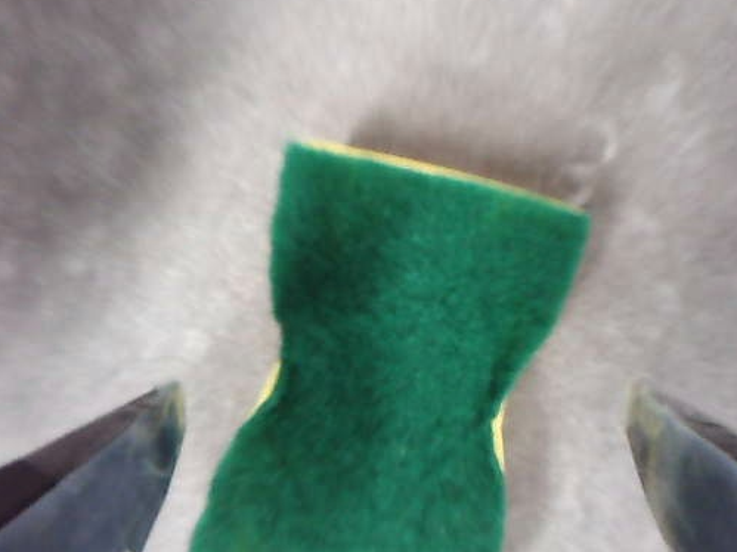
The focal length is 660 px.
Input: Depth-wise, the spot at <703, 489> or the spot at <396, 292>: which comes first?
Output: The spot at <703, 489>.
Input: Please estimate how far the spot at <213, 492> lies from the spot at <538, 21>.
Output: Roughly 5.3 inches.
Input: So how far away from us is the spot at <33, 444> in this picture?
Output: Roughly 7.2 inches.
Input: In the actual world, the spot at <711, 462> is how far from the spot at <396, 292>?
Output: Roughly 2.6 inches.
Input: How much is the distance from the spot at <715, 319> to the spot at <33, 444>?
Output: Roughly 7.0 inches.
